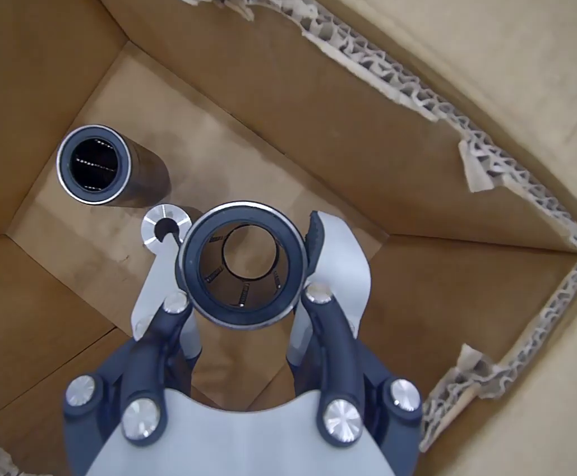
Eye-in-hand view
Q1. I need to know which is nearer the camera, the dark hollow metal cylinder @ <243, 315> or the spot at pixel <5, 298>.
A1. dark hollow metal cylinder @ <243, 315>

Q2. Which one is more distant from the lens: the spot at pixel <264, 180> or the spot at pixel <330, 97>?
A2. spot at pixel <264, 180>

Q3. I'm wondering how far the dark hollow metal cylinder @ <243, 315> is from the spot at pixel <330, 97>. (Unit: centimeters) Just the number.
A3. 9.3

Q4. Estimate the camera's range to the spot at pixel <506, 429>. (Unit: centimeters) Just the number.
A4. 9.1

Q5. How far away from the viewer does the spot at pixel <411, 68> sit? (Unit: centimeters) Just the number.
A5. 8.0

